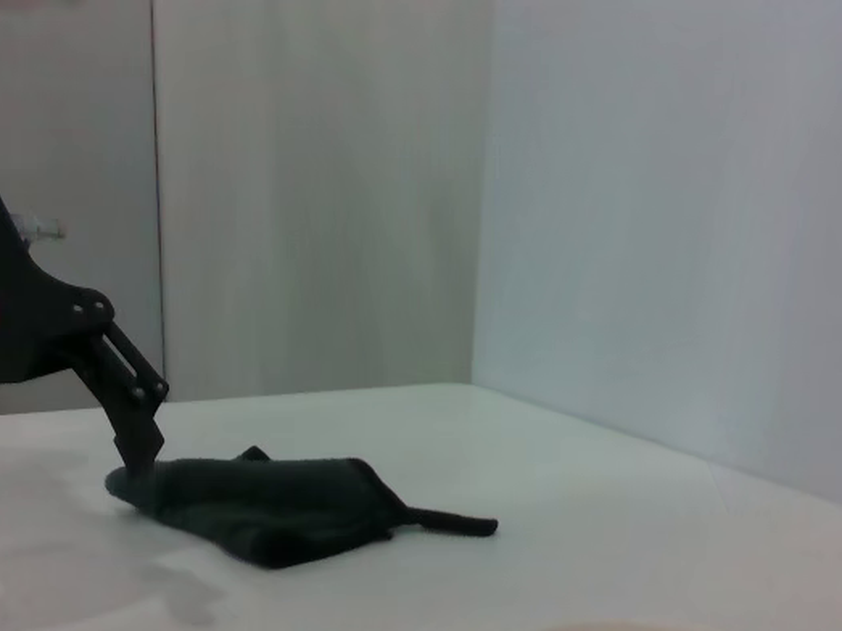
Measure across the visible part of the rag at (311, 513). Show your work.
Actual size ≈ 19.3 cm
Endpoints: (109, 489), (491, 535)
Size in the image = √((491 − 109)² + (535 − 489)²) = 385 px
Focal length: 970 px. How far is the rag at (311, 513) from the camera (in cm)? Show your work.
Distance from the camera = focal length × actual size / size in the image = 970 × 19.3 / 385 = 48.6 cm
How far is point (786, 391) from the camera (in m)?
0.60
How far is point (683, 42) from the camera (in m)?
0.65
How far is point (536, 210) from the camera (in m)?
0.79
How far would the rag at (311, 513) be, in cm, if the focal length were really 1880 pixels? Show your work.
Distance from the camera = focal length × actual size / size in the image = 1880 × 19.3 / 385 = 94.2 cm
